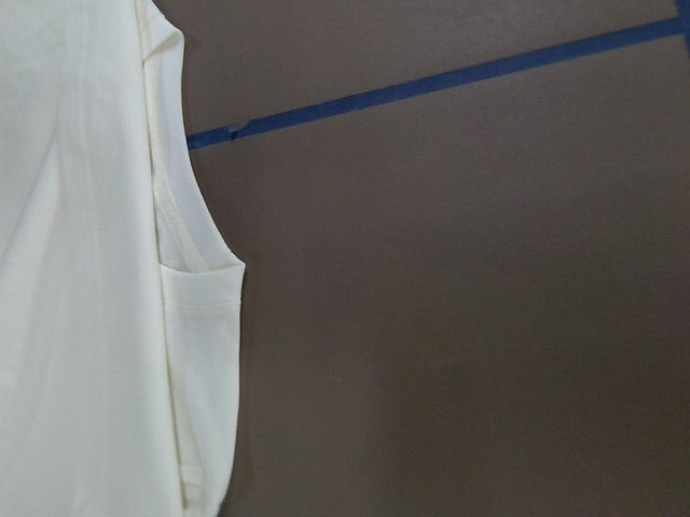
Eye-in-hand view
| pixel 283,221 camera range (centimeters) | 30 |
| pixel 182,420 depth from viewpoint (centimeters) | 29 |
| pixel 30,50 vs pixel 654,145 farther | pixel 30,50 |
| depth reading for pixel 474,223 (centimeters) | 28 |
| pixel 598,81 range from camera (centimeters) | 27 |
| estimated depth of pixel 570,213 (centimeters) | 27 |
